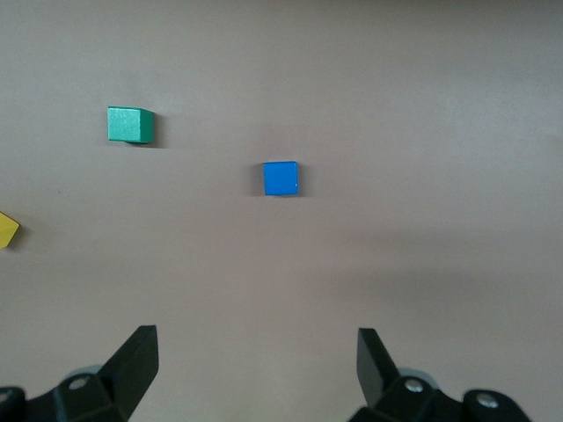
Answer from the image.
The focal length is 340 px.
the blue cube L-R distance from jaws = 12 millimeters to the right
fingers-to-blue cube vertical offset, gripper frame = 69 millimeters up
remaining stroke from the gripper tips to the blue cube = 359 millimeters
